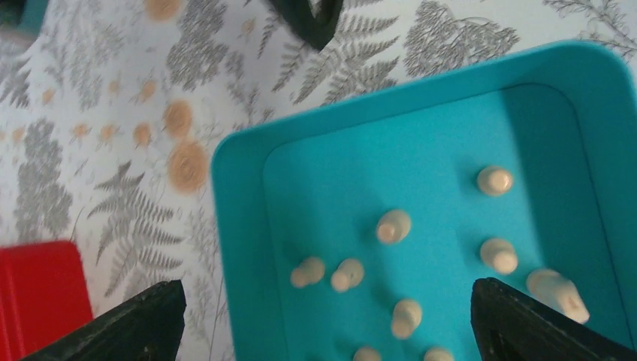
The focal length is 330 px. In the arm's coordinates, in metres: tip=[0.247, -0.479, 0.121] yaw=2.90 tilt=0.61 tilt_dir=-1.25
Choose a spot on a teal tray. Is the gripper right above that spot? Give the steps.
Teal tray: at (240, 195)
Where the gripper would land: (388, 248)
Error right in the image ~ -0.081 m
Error up in the image ~ 0.032 m
Image right, in the arm's axes = (cos(yaw), sin(yaw)) = (cos(2.90), sin(2.90)) = (-0.971, 0.239)
Image up, in the arm's axes = (-sin(yaw), cos(yaw)) = (-0.239, -0.971)
Move = error right * image right + error up * image up = -0.081 * (-0.971, 0.239) + 0.032 * (-0.239, -0.971) = (0.071, -0.050) m
New position = tip + move = (0.247, -0.479) + (0.071, -0.050) = (0.318, -0.529) m
Length of the move = sqrt(0.071**2 + (-0.050)**2) = 0.087 m
Lined up (within 0.02 m)? 0.087 >= 0.02, so no
